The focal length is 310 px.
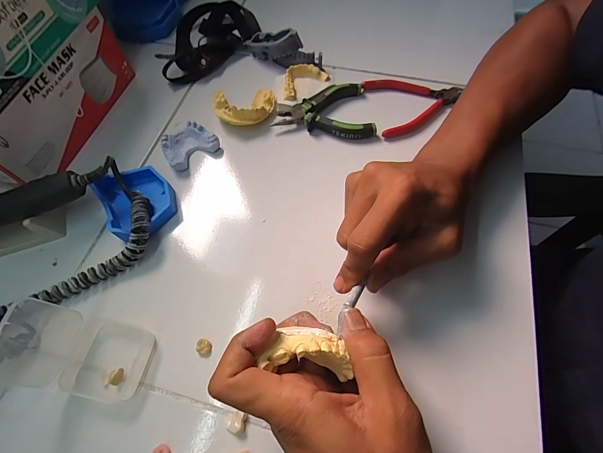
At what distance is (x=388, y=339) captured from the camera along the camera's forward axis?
0.26 metres

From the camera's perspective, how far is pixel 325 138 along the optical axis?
0.35 metres

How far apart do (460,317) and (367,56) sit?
116.0 centimetres

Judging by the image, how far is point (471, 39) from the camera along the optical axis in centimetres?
133.4

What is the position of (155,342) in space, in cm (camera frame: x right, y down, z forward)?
(-12.4, 9.9, 26.3)

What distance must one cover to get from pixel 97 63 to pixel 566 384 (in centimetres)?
57.4

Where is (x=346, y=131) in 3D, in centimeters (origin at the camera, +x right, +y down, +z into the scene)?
(5.0, -10.5, 34.3)

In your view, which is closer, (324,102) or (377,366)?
(377,366)

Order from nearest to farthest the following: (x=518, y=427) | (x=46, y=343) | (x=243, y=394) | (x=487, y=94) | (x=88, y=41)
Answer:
(x=243, y=394)
(x=518, y=427)
(x=46, y=343)
(x=487, y=94)
(x=88, y=41)

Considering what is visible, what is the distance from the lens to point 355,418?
17.4 cm

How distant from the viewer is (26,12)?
0.27m

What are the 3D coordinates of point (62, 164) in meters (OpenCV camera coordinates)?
(-0.260, -0.067, 0.338)

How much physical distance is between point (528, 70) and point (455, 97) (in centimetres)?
7.9

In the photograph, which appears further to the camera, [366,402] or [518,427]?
[518,427]

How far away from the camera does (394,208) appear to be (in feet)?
0.68

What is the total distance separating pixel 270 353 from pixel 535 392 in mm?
202

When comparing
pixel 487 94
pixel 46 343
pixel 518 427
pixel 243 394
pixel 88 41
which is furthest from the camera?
pixel 88 41

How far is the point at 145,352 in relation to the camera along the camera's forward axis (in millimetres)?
258

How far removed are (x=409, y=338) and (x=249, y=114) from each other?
27.8 centimetres

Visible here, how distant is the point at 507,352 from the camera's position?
0.25 meters

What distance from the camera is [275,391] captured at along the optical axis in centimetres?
17.3

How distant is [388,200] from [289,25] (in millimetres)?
927

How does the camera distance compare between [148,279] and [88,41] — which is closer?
[148,279]
